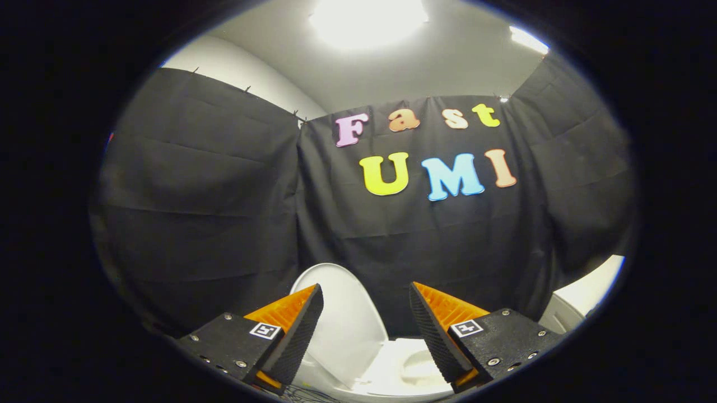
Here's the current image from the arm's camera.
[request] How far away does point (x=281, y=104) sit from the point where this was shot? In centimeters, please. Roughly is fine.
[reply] 150 cm
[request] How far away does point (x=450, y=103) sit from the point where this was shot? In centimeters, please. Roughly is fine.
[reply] 108 cm
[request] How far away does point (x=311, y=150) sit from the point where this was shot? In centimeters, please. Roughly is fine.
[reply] 123 cm
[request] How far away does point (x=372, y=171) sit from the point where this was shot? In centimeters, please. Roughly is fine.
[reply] 113 cm
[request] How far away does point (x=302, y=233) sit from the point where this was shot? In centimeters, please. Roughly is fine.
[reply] 115 cm
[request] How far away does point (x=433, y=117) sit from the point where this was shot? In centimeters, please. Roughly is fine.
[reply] 109 cm
